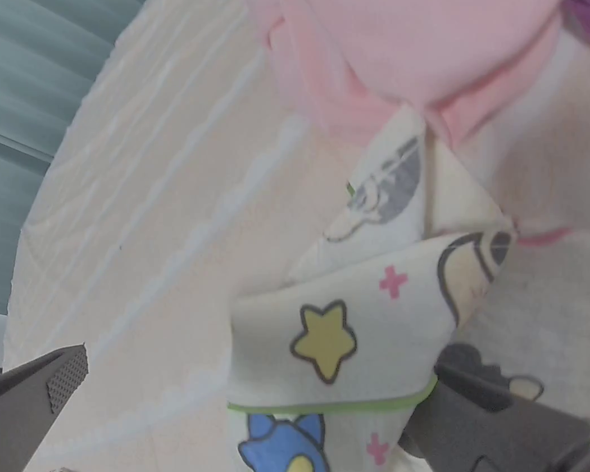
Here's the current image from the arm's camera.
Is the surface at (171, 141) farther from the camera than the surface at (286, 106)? yes
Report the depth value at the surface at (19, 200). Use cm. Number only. 103.2
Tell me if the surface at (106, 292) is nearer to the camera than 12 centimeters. no
